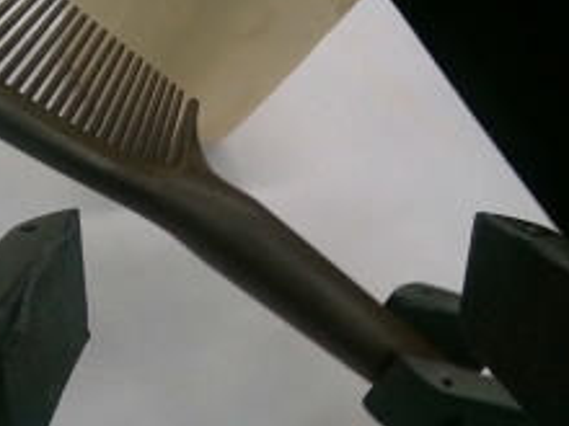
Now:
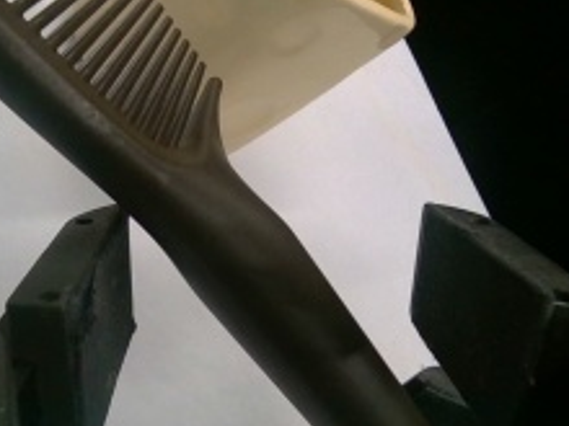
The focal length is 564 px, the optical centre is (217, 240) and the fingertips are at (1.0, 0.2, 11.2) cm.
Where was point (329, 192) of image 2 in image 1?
[328, 158]
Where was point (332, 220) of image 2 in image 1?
[336, 185]
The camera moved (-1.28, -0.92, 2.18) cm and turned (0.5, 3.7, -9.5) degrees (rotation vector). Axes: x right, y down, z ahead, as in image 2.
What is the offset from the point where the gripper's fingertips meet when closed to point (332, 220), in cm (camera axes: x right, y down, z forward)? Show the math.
Same point in image 1: (336, 185)
Lens distortion: small
Without the rotation = (336, 185) rotated by (-0.5, -3.7, 9.5) degrees = (305, 208)
Disparity in x = 305 − 332 = -27 px
Pixels from centre = 305 − 217 = 88 px
Depth = (focal length × move right − pixels from centre × move ahead) ÷ disparity = (564 × (-1.28) − 88 × 2.18) ÷ (-27) = (-721.92 − 191.84) ÷ (-27) = -913.76 ÷ (-27) = 33.8 cm
Right of the camera = (x − centre x) × depth ÷ focal length = (332 − 217) × 33.8 ÷ 564 = 6.9 cm
Down from the camera = (y − centre y) × depth ÷ focal length = (220 − 240) × 33.8 ÷ 564 = -1.2 cm
Offset = (right, down, depth) − fingertips = (6.9, -1.2, 33.8) − (1.0, 0.2, 11.2) = (5.9, -1.4, 22.6) cm
If I closed now, would that point be between the fingertips? no
